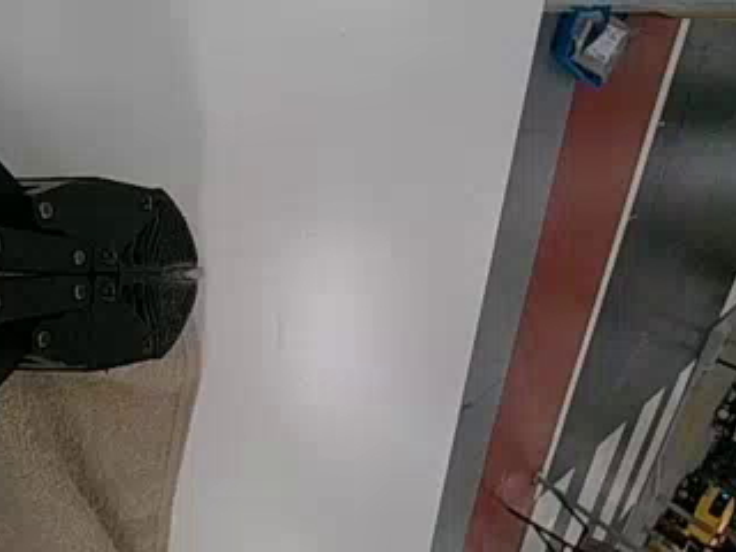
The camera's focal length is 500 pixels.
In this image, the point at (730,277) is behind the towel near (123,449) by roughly 506 centimeters.
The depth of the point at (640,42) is 219 centimeters.
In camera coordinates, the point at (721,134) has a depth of 340 centimeters.
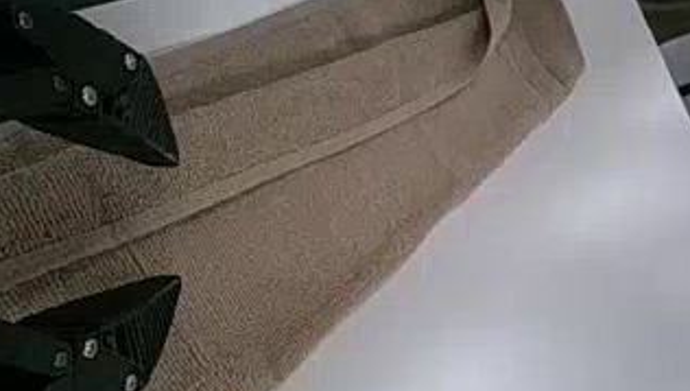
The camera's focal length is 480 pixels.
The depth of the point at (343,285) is 26 centimeters.
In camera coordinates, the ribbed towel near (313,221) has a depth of 26 centimeters.
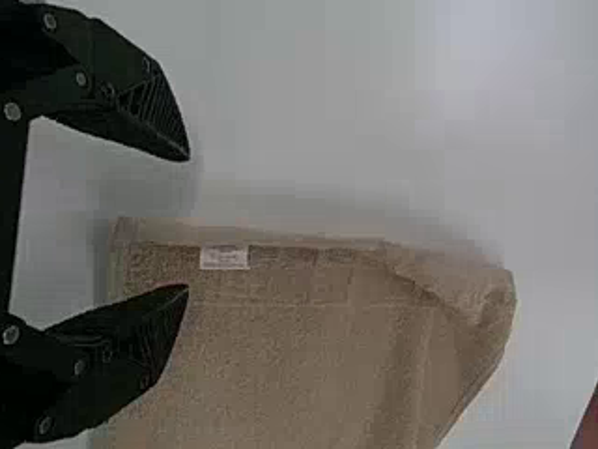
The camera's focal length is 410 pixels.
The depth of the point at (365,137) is 29 centimeters.
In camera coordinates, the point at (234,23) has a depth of 25 centimeters.
